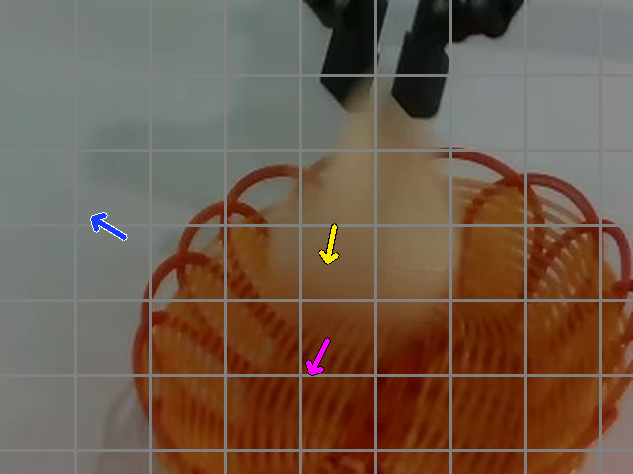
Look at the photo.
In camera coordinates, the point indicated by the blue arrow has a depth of 478 millimeters.
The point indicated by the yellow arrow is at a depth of 396 millimeters.
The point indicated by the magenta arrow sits 391 millimeters from the camera.
